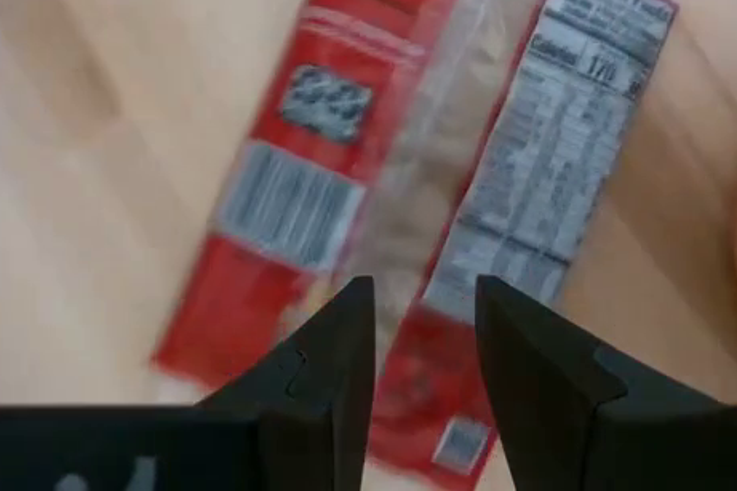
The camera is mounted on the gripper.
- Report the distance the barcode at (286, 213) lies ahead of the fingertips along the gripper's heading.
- About 4.2 centimetres, forward only.
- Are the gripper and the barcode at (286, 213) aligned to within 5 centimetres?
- yes
